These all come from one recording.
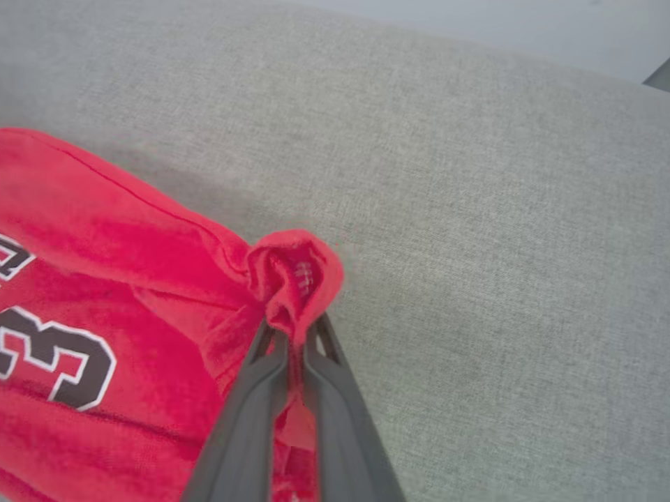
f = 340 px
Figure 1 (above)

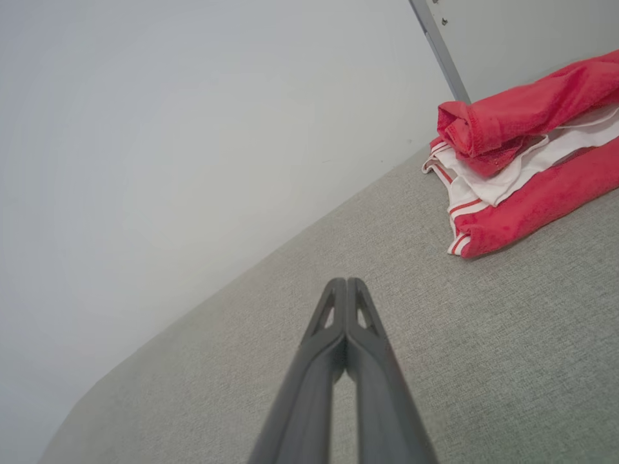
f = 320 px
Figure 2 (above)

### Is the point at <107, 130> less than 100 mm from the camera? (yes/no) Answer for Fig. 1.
No

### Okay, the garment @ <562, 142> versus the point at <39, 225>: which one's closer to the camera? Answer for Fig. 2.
The garment @ <562, 142>

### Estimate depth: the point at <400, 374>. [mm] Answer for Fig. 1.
180 mm

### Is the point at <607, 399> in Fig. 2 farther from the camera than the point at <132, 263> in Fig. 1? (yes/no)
No

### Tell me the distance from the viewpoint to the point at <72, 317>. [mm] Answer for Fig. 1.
163 mm

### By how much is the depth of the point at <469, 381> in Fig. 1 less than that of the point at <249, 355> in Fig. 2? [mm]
130 mm

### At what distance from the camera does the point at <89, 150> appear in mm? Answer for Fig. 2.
568 mm

